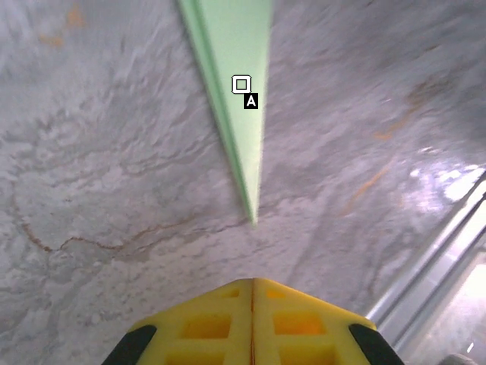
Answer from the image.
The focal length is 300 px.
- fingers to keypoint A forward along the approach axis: 3 cm
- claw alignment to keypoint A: left 0 cm and up 6 cm
